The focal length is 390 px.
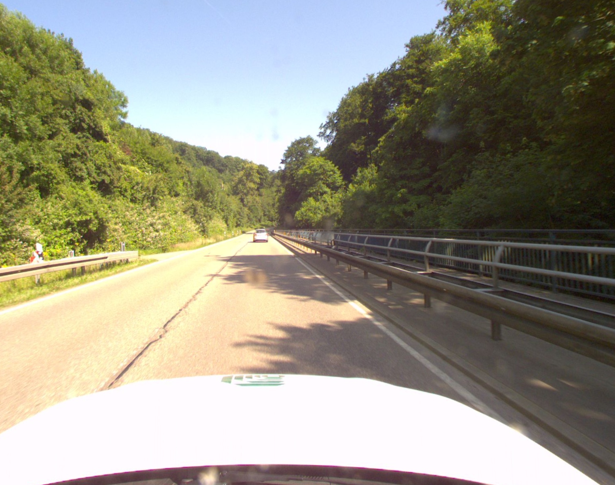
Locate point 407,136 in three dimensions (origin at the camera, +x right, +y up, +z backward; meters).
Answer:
(8.28, 9.01, -35.13)

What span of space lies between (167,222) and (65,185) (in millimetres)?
8185

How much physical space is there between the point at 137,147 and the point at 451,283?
39.6m

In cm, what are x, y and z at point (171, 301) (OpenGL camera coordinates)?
(-256, -109, -706)

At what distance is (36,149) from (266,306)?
63.7 ft

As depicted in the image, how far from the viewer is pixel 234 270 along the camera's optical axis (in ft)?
42.4

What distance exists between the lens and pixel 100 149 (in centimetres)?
2612

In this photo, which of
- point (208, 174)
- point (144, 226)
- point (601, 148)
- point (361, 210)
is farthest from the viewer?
point (361, 210)

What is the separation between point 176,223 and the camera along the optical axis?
1301 inches

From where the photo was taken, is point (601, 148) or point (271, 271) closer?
point (271, 271)

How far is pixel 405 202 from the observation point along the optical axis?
36.0 metres

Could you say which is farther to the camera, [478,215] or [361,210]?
[361,210]

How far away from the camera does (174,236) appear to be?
1130 inches

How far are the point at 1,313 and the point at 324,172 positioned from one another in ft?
239

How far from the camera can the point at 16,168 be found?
54.7 ft

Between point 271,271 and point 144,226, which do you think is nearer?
point 271,271

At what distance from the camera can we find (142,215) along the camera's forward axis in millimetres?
29343

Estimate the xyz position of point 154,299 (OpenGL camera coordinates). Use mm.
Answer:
(-3010, -1109, -7357)

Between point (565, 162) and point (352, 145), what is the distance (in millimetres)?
66094

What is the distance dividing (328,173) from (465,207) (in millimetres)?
54638

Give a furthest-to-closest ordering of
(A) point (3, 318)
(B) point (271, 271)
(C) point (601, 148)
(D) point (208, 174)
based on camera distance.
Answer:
(D) point (208, 174) → (C) point (601, 148) → (B) point (271, 271) → (A) point (3, 318)

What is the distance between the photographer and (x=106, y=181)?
25281mm

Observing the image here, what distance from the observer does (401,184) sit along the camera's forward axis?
41051mm
